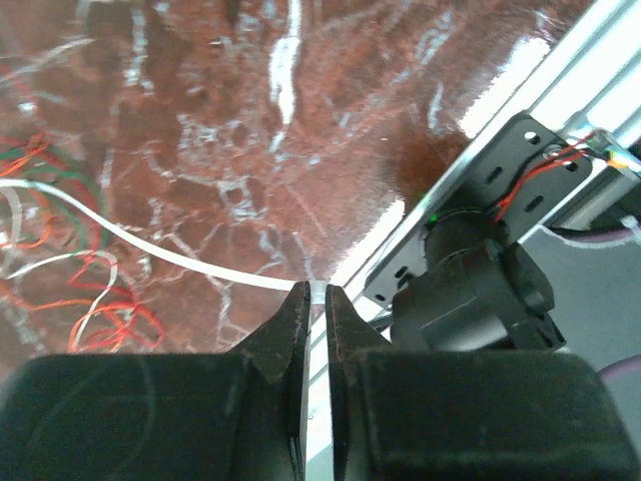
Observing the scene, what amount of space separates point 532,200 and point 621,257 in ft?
0.31

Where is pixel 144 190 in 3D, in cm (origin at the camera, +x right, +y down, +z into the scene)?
(-16.0, -4.8, 35.2)

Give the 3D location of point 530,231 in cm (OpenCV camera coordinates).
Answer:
(16.5, -0.9, 31.1)

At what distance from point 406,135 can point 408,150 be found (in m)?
0.01

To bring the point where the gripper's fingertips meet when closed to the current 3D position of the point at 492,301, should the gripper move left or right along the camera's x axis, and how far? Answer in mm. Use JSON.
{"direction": "right", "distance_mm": 88}

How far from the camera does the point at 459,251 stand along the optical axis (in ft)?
0.68

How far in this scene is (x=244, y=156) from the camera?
319 mm

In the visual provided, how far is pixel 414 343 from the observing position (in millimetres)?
209

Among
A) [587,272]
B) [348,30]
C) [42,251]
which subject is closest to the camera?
[348,30]

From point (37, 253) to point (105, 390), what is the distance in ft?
1.58

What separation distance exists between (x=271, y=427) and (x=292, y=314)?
0.06 meters

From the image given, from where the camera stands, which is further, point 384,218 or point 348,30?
point 384,218

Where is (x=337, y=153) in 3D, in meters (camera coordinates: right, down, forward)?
(0.011, -0.070, 0.305)

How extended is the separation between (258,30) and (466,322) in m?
0.23

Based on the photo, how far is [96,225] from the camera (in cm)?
38.3

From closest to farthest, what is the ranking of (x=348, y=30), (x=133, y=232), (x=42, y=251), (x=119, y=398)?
1. (x=119, y=398)
2. (x=348, y=30)
3. (x=133, y=232)
4. (x=42, y=251)

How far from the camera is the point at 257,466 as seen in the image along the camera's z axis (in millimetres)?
40

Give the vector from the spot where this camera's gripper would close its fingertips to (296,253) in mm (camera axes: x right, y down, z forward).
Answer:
(-18, -9, 214)

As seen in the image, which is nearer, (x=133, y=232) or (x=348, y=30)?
(x=348, y=30)

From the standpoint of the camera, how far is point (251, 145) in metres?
0.31

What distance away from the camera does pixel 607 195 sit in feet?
0.95

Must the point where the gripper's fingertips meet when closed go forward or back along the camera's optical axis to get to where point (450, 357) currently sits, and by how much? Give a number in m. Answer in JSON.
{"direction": "back", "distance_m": 0.115}

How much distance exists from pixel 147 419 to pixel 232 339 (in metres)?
0.43

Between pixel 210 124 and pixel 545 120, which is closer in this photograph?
pixel 545 120

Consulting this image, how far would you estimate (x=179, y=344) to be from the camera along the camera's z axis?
1.515 ft

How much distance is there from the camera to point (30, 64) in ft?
1.00

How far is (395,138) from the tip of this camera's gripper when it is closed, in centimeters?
18.2
